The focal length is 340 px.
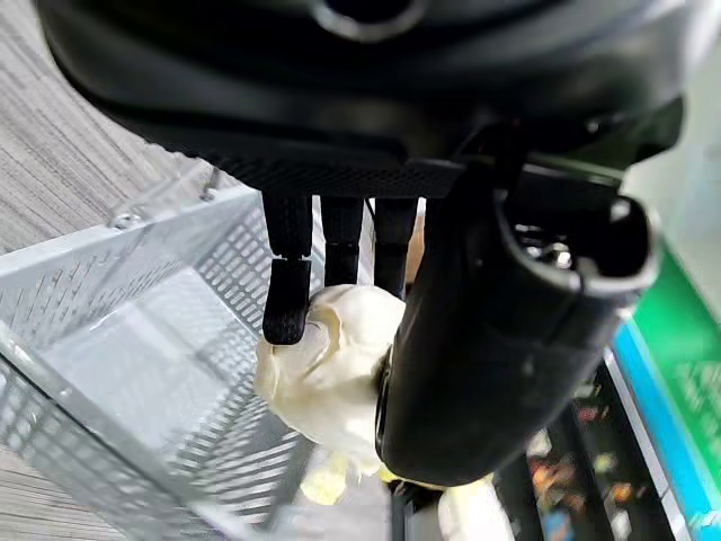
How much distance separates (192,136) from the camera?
2.39 inches

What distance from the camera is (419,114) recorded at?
53 mm

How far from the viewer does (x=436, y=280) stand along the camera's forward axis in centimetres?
6.2

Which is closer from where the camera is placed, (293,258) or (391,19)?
(391,19)

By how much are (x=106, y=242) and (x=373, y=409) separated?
0.27m

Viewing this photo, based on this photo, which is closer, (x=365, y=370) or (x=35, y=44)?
(x=365, y=370)

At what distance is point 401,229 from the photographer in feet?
0.49

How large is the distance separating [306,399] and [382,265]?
0.228 ft

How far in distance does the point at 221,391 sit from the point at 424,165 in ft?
1.73

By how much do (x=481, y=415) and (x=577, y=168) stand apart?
0.157ft

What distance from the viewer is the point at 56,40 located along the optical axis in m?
0.05

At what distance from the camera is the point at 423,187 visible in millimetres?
75

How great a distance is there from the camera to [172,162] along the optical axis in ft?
3.58

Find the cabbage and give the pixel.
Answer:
[332, 378]

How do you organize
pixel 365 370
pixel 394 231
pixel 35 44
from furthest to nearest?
1. pixel 35 44
2. pixel 394 231
3. pixel 365 370

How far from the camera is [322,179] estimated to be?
0.257ft

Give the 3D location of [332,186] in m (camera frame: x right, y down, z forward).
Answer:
(-0.011, -0.023, 0.081)

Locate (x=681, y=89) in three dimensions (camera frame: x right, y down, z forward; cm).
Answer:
(4.6, -2.9, 5.1)
